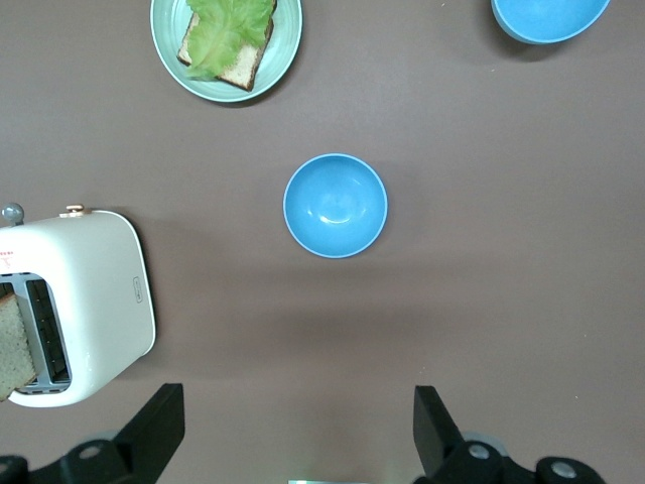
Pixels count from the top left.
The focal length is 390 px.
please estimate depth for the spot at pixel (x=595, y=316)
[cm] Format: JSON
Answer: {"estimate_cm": 55.4}
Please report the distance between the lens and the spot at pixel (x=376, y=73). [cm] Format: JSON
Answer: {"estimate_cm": 51.5}
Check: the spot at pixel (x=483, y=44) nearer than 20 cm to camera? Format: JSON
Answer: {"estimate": false}
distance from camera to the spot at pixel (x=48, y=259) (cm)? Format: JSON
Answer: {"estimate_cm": 42.5}
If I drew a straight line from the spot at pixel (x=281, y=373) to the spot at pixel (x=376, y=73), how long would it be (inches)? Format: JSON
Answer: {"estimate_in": 18.1}
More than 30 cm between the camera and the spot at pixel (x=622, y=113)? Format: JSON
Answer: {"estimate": true}
